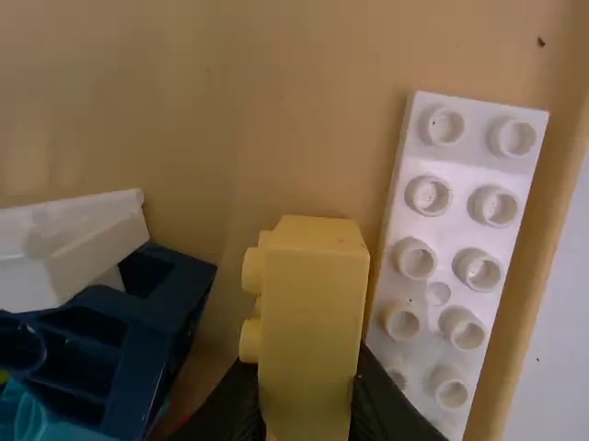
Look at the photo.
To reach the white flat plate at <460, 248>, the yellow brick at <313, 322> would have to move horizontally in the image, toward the right.
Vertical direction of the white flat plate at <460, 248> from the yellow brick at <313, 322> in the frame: up
